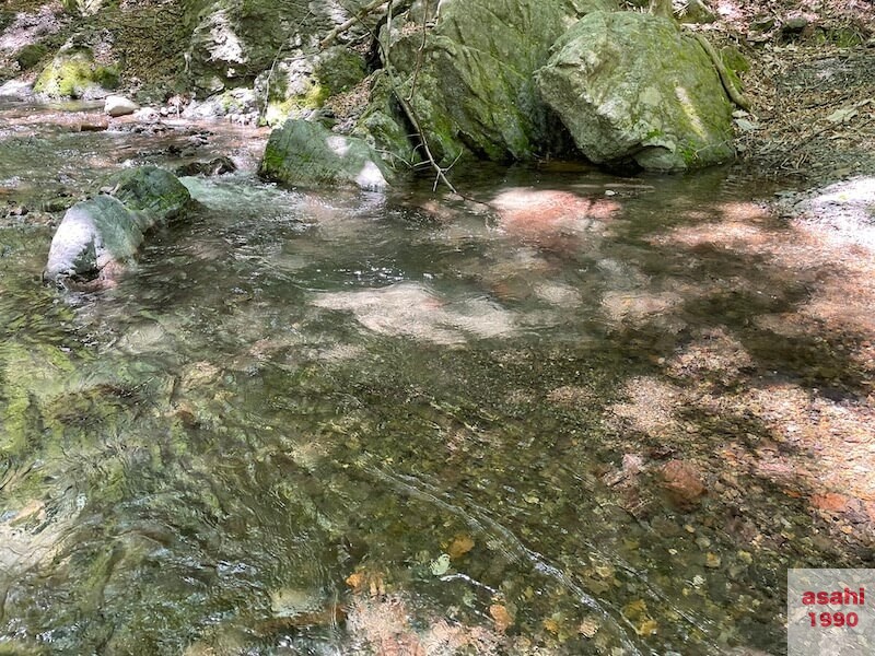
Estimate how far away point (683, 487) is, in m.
2.42
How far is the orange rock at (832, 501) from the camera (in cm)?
229.7
